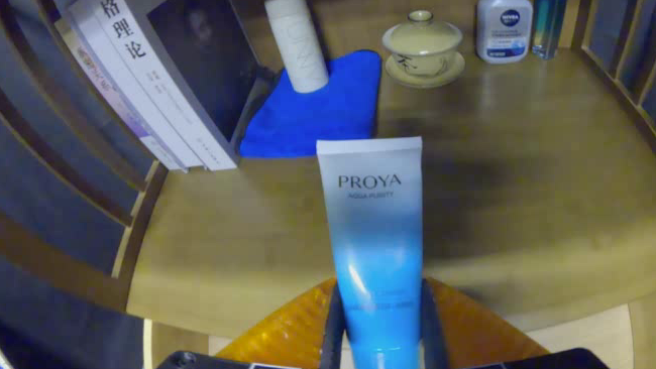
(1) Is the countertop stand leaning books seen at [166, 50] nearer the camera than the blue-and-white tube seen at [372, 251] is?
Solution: no
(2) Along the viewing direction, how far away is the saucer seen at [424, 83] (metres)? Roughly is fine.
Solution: Maybe 0.30 metres.
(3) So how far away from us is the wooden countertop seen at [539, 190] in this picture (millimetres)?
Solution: Depth: 210 millimetres.
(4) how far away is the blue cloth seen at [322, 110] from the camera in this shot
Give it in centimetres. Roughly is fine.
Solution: I'd estimate 30 centimetres.
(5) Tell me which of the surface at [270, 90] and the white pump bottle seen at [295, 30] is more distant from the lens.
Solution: Farther: the surface at [270, 90]
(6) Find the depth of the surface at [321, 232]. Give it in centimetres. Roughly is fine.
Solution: Roughly 25 centimetres.
